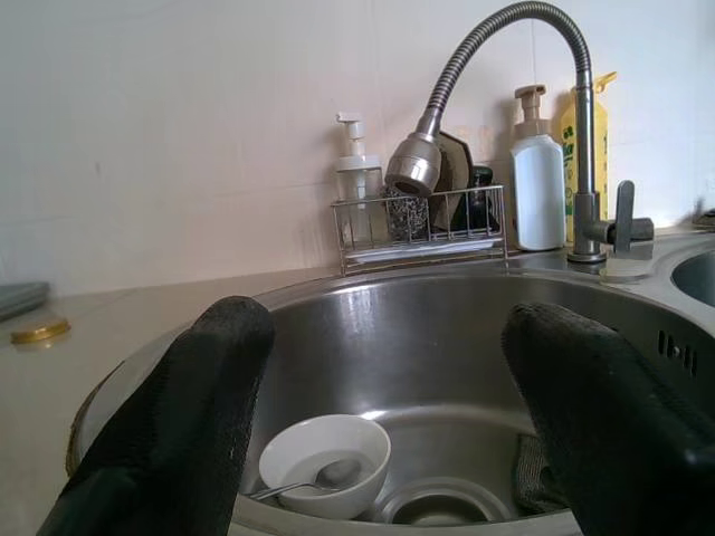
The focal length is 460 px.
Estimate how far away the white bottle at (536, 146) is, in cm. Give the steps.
Real size ≈ 18.3 cm
Endpoints: (532, 86), (543, 249)
Apparent size = sqrt((543 - 532)^2 + (249 - 86)^2) = 163 px
Depth = focal length * real size / apparent size = 460 * 18.3 / 163 = 51.6 cm
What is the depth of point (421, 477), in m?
0.447
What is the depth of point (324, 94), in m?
0.565
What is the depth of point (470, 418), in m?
0.499
